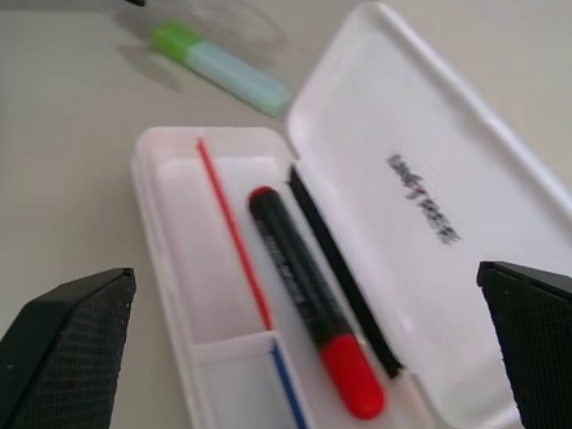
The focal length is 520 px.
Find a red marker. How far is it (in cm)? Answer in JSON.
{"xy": [349, 369], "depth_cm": 21.3}
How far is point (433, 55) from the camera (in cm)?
22.4
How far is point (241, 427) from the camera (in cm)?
19.9
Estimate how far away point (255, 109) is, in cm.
35.5
